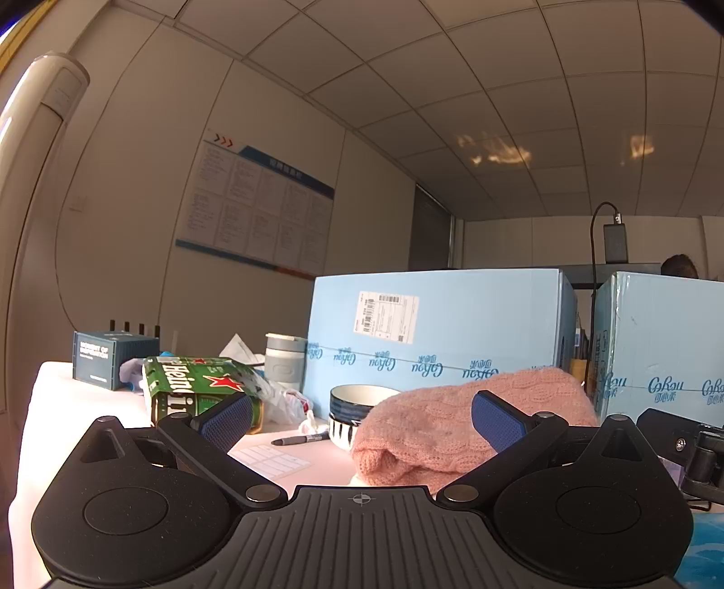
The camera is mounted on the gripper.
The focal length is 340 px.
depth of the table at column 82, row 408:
0.349m
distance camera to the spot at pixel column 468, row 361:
0.447m
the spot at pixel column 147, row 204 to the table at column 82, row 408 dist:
1.598m
